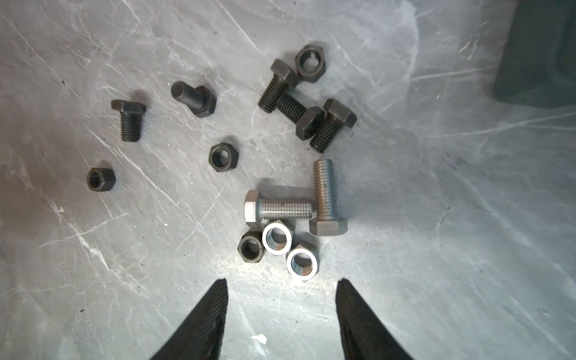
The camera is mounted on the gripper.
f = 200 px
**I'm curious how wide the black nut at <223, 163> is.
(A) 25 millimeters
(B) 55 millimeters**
(A) 25 millimeters

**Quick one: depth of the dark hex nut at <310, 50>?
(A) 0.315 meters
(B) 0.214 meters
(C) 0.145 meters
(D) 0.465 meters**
(C) 0.145 meters

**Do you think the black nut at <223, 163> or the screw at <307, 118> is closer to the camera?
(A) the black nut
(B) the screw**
(B) the screw

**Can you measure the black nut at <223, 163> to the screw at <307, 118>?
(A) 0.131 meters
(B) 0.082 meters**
(B) 0.082 meters

